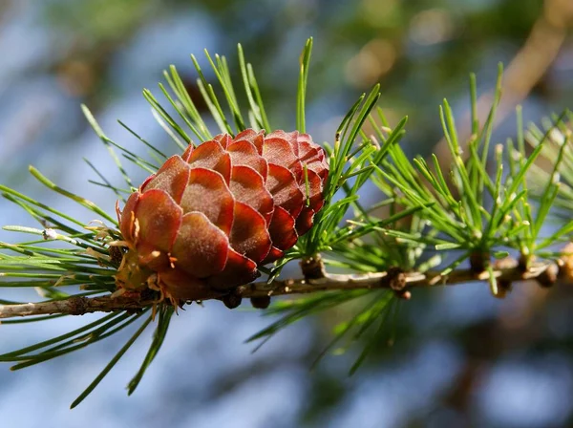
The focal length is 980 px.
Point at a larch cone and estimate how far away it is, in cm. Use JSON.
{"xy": [221, 213], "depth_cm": 12.3}
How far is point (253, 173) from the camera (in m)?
0.124
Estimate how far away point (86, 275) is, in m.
0.132
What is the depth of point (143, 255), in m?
0.124
